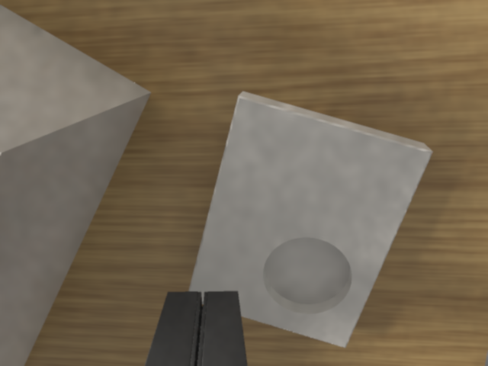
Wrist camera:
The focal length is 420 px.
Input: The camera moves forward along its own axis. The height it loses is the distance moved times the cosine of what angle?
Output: 21 degrees
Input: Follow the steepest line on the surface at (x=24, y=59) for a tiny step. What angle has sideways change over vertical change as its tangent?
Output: 0 degrees
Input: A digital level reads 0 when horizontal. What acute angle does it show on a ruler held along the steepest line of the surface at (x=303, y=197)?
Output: 0 degrees
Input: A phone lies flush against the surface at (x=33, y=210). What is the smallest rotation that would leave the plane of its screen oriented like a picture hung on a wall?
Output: 0 degrees
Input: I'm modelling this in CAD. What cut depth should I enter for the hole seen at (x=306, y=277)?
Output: 0.5 centimeters
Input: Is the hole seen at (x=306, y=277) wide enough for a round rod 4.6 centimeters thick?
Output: No
